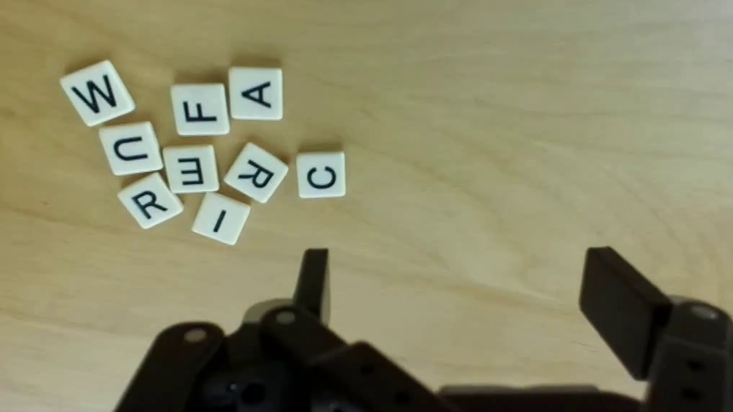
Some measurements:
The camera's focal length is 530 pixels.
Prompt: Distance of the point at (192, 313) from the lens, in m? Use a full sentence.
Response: The z-distance from the camera to the point at (192, 313) is 0.238 metres.

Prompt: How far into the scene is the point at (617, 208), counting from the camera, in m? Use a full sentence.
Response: In this image, the depth of the point at (617, 208) is roughly 0.236 metres.

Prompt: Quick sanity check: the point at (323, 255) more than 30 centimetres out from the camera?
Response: no

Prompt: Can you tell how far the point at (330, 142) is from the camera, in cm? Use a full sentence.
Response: Seen from the camera, the point at (330, 142) lies at a depth of 20.7 centimetres.

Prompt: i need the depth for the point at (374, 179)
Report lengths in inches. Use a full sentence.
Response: Measured from the camera, the point at (374, 179) is 8.5 inches away.

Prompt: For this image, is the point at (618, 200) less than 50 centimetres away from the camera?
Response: yes

